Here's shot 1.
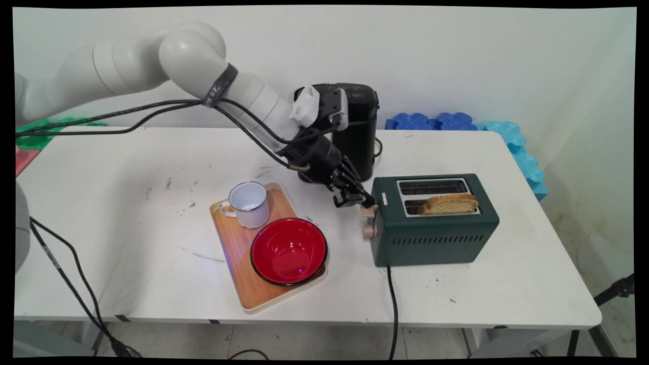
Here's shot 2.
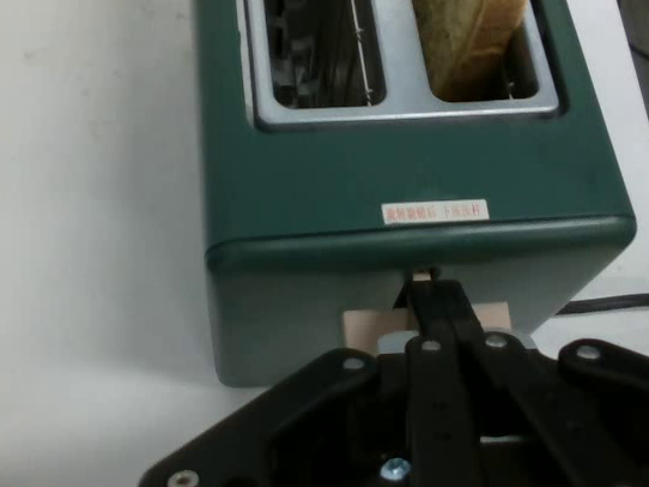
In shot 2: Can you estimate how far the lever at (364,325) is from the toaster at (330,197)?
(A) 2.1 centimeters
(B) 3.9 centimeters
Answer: (B)
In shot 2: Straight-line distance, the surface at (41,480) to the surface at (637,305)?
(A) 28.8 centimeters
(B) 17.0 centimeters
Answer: (A)
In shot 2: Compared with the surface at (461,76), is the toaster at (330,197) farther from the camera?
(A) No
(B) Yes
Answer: (A)
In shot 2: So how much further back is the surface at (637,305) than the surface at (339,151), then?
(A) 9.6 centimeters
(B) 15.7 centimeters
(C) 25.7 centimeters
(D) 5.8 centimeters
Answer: (B)
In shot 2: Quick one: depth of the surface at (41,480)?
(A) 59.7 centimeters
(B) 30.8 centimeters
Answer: (B)
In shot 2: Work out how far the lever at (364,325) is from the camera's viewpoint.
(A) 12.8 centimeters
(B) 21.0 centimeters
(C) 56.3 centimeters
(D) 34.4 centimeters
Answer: (B)
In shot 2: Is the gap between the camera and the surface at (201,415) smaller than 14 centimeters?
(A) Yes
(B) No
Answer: (B)
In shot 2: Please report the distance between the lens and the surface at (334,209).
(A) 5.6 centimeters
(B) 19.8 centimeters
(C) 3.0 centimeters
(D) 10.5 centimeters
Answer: (B)
